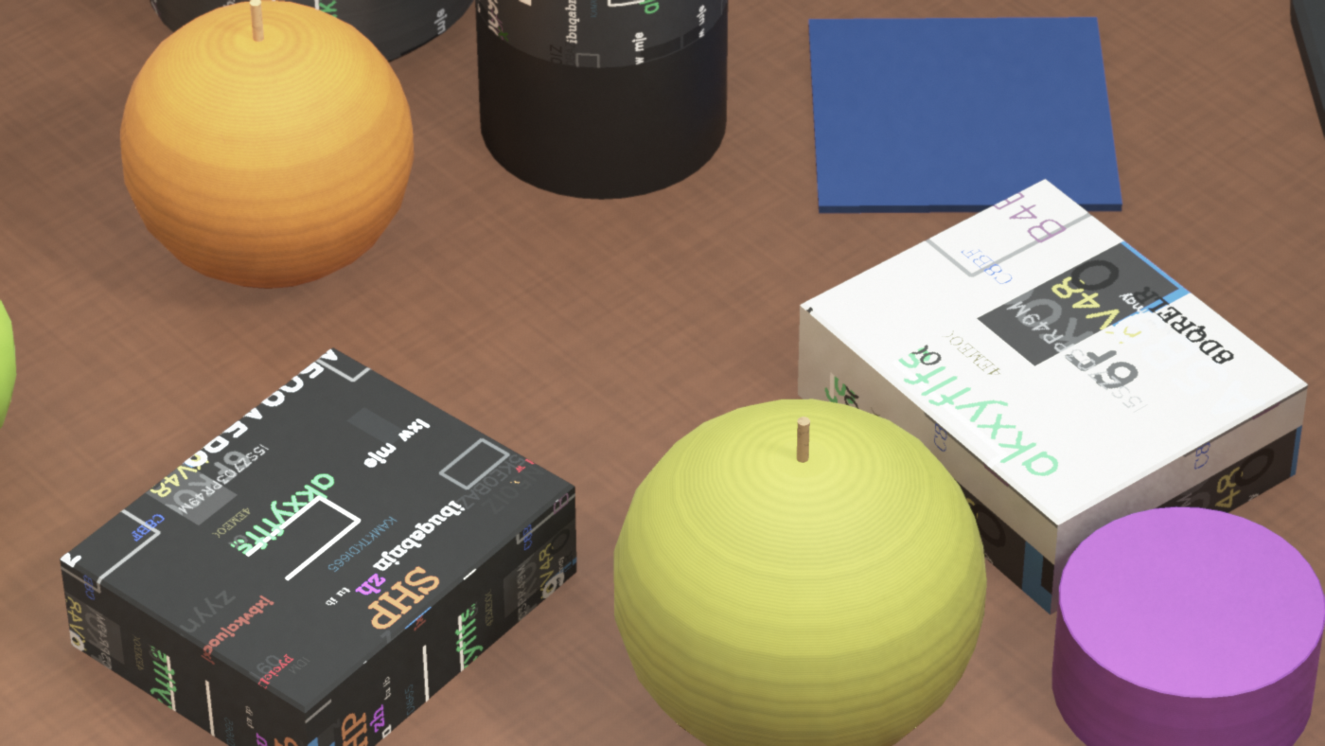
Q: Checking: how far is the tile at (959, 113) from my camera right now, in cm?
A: 102.7 cm.
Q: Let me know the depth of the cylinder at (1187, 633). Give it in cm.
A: 86.5 cm.
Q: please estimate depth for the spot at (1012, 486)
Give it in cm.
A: 89.5 cm.
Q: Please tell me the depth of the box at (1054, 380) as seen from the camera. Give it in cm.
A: 91.8 cm.
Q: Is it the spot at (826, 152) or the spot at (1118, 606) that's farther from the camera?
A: The spot at (826, 152).
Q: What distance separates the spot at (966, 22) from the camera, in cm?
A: 105.3 cm.
